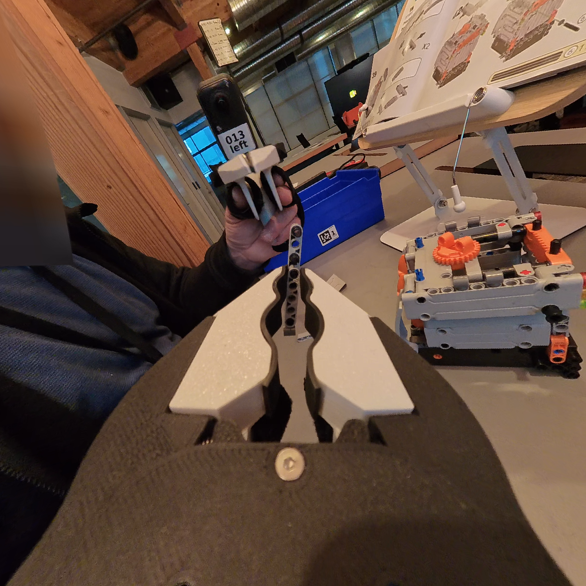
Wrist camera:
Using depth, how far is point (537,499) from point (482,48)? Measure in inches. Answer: Close to 13.8 in.
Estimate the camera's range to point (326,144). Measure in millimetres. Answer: It's about 1808 mm away.
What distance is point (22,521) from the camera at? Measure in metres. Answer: Roughly 0.183 m from the viewpoint.
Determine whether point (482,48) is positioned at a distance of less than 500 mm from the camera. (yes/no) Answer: Yes.
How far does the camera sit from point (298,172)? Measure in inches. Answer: 67.8 in or so.
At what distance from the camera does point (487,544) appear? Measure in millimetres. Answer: Approximately 40 mm.
